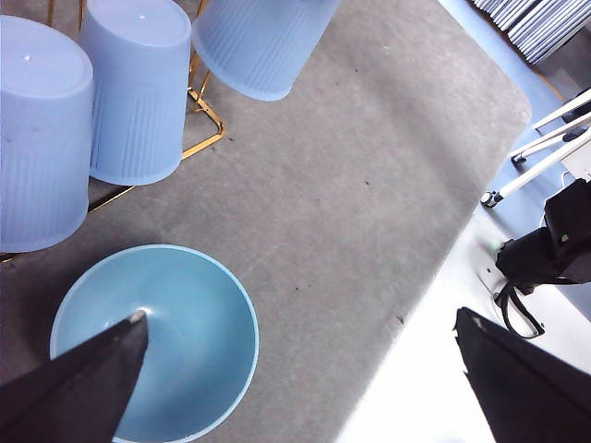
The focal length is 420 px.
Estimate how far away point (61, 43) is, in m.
0.213
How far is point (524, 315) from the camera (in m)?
0.506
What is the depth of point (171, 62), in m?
0.246
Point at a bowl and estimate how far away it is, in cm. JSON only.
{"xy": [199, 360], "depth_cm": 29.9}
